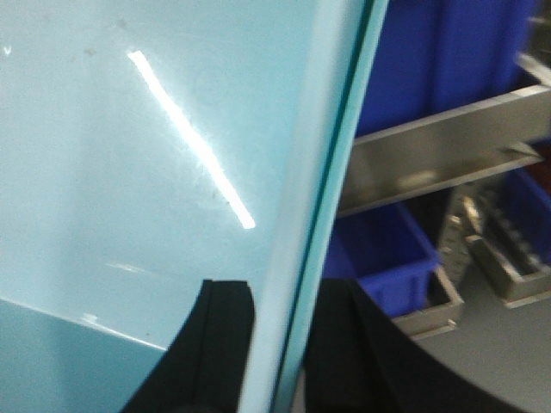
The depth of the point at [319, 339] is 0.087 meters.
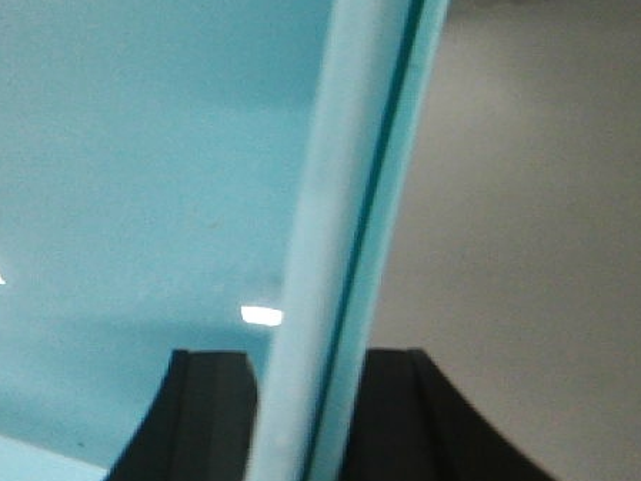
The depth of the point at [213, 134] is 0.211 meters.
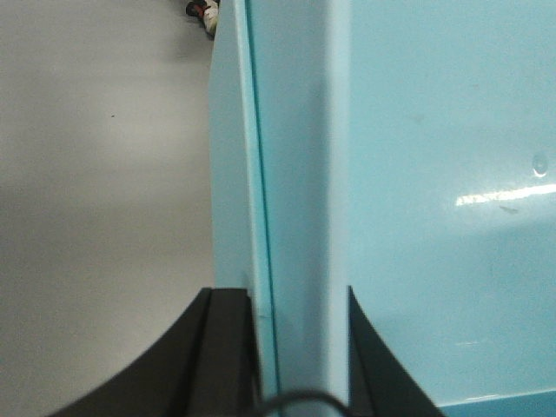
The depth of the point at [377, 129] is 0.183 meters.
